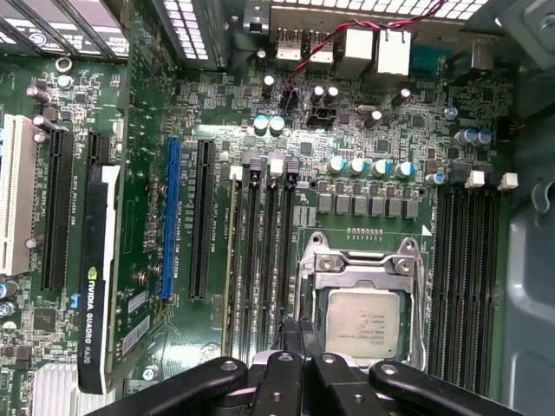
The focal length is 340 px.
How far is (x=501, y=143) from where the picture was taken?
21.0 cm

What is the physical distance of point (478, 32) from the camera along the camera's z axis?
178 mm

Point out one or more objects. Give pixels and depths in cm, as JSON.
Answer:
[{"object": "cpu cover", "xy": [360, 271], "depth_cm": 19.8}, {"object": "graphics card", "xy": [96, 277], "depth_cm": 12.8}]

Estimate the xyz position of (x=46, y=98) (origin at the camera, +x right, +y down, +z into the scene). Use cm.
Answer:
(-12.9, -6.5, 19.1)

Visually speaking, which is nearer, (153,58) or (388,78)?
(153,58)

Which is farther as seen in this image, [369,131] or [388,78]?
[369,131]

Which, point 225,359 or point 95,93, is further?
point 95,93

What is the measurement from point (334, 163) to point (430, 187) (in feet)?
0.206

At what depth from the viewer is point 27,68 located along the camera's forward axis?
7.65 inches

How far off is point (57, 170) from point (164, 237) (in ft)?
0.225

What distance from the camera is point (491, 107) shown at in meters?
0.210

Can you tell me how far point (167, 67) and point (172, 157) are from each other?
0.151 feet

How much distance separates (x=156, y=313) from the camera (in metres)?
0.182

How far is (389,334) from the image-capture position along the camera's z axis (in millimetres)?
197

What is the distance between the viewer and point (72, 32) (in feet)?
0.555

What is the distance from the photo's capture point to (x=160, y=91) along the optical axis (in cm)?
16.4

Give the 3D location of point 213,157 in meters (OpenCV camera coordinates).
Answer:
(-0.035, -0.033, 0.197)

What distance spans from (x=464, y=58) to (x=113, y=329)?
22.0 centimetres
